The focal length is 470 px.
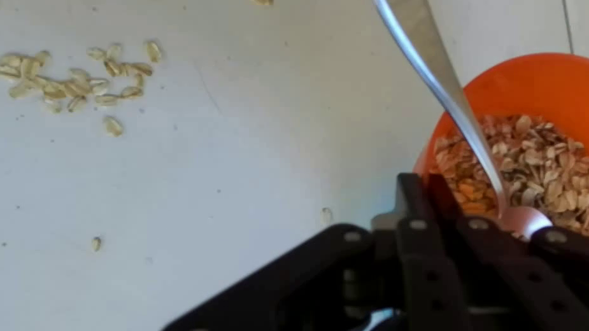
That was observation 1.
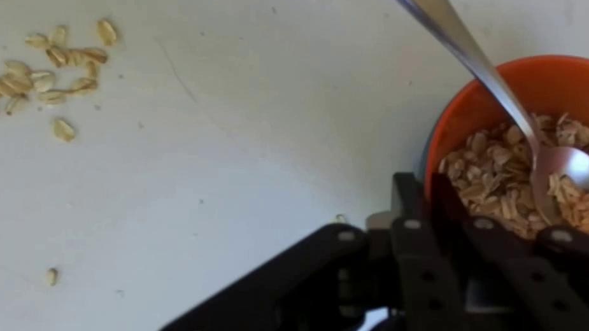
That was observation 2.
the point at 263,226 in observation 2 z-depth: 20.3 cm
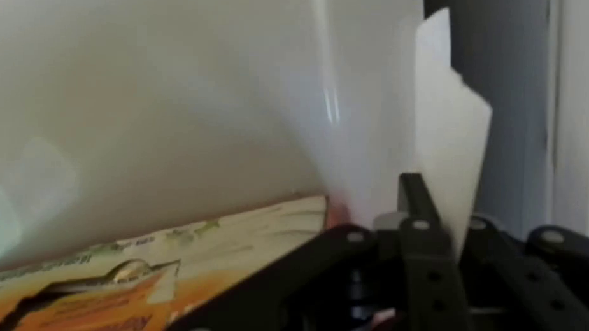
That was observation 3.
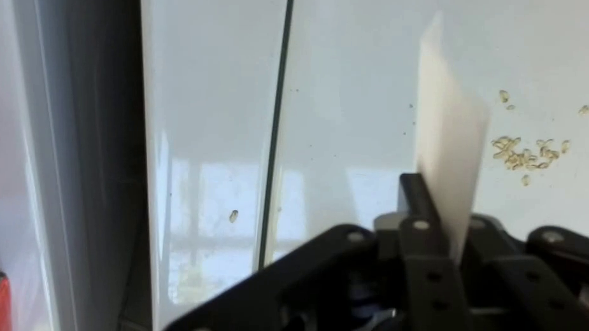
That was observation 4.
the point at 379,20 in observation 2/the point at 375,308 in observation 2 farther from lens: the point at 379,20 in observation 2
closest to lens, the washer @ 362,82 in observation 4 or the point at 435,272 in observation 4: the point at 435,272 in observation 4
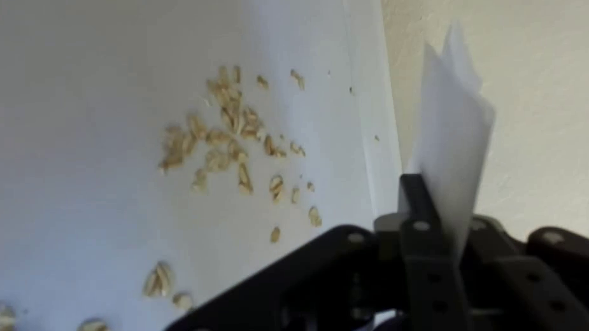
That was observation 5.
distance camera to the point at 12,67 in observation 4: 27.2 cm
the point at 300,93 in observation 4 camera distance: 31.3 cm
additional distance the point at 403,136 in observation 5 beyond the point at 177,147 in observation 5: 28.3 cm
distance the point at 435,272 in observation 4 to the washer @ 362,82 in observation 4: 23.3 cm
